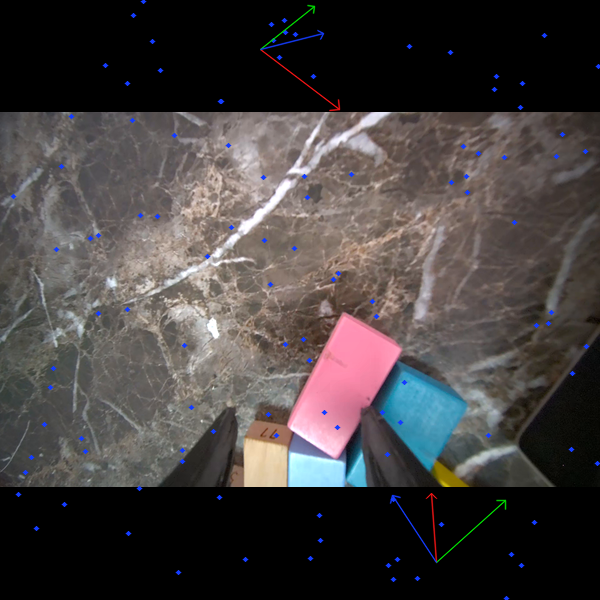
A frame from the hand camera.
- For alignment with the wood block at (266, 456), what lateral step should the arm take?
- 1.7cm to the left.
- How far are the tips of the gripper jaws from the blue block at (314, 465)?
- 3.3cm.
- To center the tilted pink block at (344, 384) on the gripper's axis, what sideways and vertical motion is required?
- 2.1cm to the right and 1.0cm up.
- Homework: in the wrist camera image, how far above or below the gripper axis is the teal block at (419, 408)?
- 0.6cm up.
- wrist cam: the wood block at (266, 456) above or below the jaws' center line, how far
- 3.2cm down.
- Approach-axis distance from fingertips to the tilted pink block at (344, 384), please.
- 1.0cm.
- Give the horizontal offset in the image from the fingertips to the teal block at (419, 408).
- 5.3cm to the right.
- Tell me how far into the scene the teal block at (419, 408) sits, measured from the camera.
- 9.3cm.
